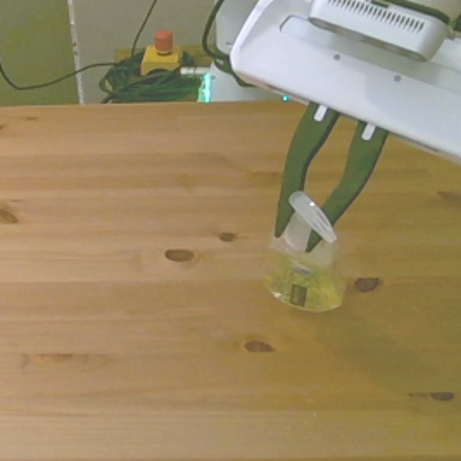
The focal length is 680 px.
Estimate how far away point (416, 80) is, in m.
0.46
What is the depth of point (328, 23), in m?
0.50
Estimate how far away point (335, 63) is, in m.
0.48
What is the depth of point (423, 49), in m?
0.46
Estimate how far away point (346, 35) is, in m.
0.49
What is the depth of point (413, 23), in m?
0.46
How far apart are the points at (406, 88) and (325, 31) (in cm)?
7.3
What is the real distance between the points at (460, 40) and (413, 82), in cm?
4.0
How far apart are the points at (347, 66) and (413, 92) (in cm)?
4.8
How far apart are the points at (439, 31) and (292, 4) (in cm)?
10.5
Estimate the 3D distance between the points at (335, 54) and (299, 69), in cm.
2.8
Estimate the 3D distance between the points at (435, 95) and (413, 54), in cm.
3.4
